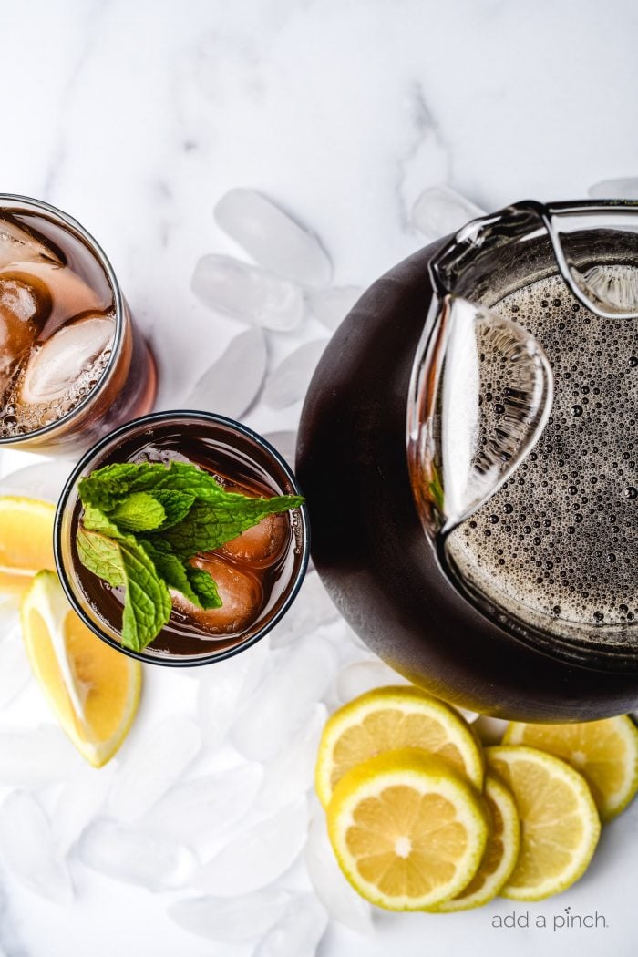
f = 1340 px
> how much further back is the lemon wedge at column 78, row 672 compared to the mint sprig at column 160, row 535
Answer in cm.
8.8
> Need depth of the clear drinking glass at column 233, row 470 from the camera. Answer in cm.
44.4
> depth of the glass of iced tea at column 174, row 484
Answer in cm.
40.2
> Is point column 444, row 124 less than 30 cm out from the lens? Answer yes or no.
No
> What distance separates point column 456, row 653 from the camera? Answer in cm.
39.1
> Could you estimate how far point column 291, row 231 is from the camera? Answer in cm.
49.6
> How far is point column 425, row 622 from me, looking through this camera? Answer in cm.
38.8
> Not the pixel distance, the real one: how far is the mint sprig at column 160, row 535 from the lemon wedge at column 78, row 672? Answer in cm.
11.1
